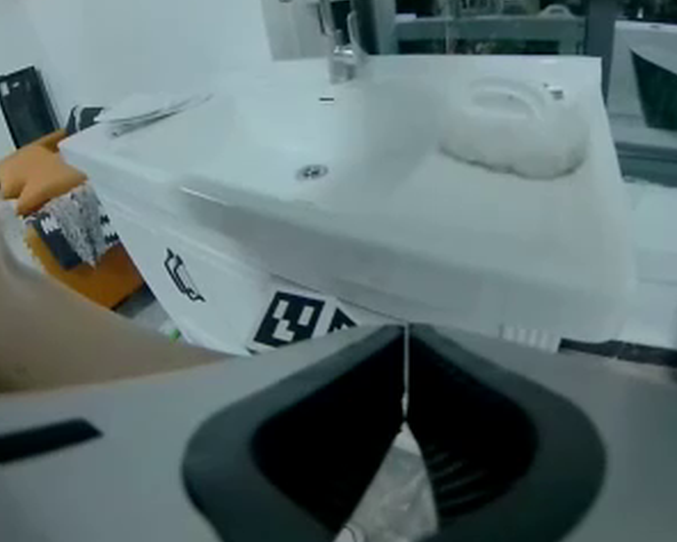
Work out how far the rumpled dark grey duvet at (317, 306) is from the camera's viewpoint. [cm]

I can't see the rumpled dark grey duvet here.

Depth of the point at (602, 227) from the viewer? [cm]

20.6 centimetres.

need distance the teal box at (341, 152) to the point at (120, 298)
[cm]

I can't find the teal box in this picture.

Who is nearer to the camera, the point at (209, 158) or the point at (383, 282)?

The point at (383, 282).

